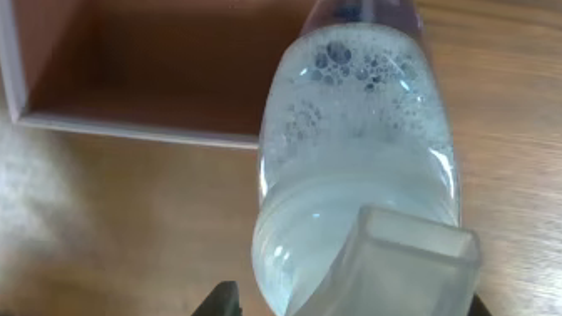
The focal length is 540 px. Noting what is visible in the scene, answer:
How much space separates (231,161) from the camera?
0.39m

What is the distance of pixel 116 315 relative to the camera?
1.572 ft

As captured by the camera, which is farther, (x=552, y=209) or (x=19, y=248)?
(x=19, y=248)

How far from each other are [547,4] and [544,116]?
0.221 ft

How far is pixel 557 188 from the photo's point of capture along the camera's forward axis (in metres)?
0.33

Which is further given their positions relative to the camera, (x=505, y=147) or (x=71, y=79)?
(x=71, y=79)

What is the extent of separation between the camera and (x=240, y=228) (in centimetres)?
41.0

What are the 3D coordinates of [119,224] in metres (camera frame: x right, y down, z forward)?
(-0.126, 0.051, 0.439)

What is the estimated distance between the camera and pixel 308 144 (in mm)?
127

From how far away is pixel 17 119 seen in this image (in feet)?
1.02

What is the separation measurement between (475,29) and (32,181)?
35.3 centimetres

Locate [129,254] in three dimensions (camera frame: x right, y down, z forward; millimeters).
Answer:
(-120, 76, 449)

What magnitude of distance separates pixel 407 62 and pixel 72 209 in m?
0.38

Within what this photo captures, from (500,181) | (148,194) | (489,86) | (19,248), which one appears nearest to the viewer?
(489,86)

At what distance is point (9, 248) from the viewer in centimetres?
48.2

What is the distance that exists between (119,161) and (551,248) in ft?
1.01

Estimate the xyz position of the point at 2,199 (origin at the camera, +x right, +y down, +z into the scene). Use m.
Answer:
(-0.227, 0.033, 0.463)

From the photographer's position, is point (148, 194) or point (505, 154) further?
point (148, 194)

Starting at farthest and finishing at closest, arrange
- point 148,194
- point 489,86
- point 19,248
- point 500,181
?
point 19,248 → point 148,194 → point 500,181 → point 489,86

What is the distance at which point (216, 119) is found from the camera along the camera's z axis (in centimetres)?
32.2

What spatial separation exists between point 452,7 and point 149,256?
29.6 centimetres

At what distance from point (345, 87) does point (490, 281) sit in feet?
0.96

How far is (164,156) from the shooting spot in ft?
1.32
